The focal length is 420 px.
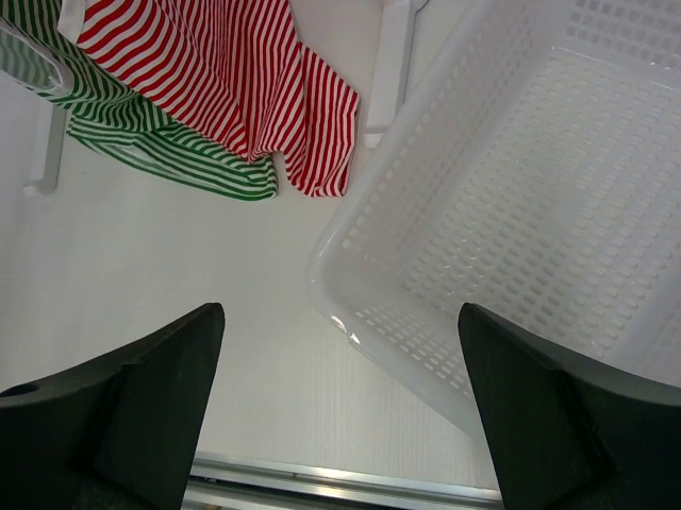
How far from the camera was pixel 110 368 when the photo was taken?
0.087m

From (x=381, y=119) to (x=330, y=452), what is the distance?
323 millimetres

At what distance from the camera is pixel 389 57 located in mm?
417

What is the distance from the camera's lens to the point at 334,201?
0.432 metres

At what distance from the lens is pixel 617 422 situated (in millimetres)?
64

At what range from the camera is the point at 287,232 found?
445 millimetres

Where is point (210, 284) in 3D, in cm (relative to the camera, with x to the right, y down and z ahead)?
(-15.2, 2.8, 46.9)

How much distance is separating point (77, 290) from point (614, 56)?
0.645 meters

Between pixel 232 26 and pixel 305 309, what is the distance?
1.032ft

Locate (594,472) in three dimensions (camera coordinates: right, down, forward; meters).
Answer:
(0.042, 0.036, 0.070)

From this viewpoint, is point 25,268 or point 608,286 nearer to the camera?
point 608,286

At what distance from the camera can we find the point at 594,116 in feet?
1.171

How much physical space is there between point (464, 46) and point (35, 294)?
0.609 m

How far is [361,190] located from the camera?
0.312 meters

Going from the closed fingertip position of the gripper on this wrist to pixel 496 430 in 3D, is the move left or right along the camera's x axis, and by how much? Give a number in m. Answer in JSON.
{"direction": "right", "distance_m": 0.044}

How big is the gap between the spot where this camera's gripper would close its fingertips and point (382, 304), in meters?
0.204

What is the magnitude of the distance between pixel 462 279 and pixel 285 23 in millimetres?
342

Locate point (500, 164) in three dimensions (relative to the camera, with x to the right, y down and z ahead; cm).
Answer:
(14.2, -8.7, 37.8)

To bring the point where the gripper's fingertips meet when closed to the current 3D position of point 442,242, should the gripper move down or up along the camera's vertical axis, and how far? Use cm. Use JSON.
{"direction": "up", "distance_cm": 3.5}

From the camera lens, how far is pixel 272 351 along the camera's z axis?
0.429 m

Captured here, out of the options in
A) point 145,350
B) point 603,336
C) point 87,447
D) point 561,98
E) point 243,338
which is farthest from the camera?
point 243,338

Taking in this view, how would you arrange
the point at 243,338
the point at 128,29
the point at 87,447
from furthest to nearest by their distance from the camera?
1. the point at 243,338
2. the point at 128,29
3. the point at 87,447

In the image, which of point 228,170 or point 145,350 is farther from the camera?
point 228,170

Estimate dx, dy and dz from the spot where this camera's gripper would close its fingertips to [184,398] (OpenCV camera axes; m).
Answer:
(-0.042, 0.019, -0.035)

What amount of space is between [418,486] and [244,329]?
0.744 feet

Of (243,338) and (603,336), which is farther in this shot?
(243,338)

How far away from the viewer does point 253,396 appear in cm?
42.8
